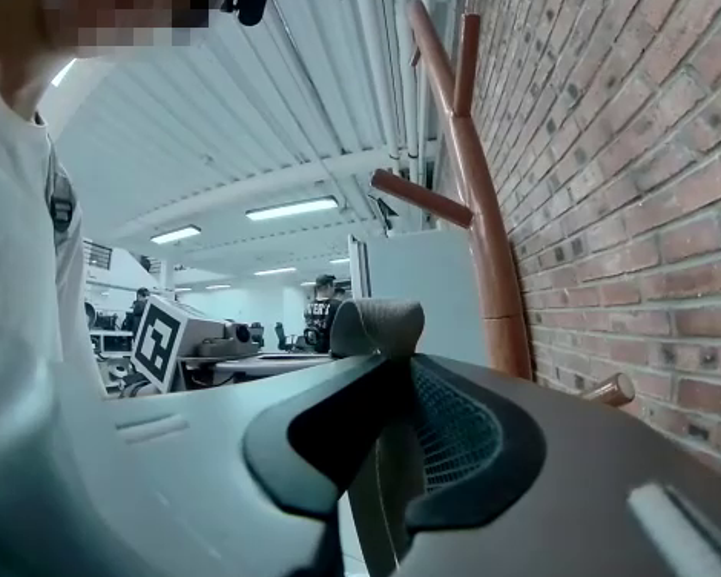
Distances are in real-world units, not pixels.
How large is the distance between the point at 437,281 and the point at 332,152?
223.1cm

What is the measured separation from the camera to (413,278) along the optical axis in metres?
0.76

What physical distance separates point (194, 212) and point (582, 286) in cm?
404.8

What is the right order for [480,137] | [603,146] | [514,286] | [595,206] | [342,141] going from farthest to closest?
[342,141]
[480,137]
[595,206]
[603,146]
[514,286]

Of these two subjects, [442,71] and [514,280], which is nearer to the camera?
[514,280]

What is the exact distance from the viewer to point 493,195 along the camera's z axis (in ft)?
0.51

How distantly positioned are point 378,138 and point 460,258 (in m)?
2.02

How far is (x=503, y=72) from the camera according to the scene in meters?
0.44

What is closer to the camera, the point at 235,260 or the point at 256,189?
the point at 256,189

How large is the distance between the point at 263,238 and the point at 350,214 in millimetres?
1814

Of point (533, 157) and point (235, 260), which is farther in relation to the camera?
point (235, 260)

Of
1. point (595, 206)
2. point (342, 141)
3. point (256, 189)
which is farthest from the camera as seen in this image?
point (256, 189)

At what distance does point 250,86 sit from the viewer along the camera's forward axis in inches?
54.07

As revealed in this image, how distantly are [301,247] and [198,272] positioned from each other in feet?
8.55

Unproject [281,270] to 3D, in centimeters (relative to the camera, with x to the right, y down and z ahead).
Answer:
(-151.2, -31.2, 441.9)

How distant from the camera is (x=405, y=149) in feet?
5.76

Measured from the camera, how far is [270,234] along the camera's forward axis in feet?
13.51

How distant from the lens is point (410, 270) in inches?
30.28

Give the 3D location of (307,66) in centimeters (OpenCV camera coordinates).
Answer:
(-47.4, -158.8, 125.1)

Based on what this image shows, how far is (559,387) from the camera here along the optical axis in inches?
21.09

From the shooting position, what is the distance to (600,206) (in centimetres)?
28.0

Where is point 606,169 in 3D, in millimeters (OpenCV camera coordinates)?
(439, -201, 235)

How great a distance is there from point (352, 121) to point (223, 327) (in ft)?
7.54
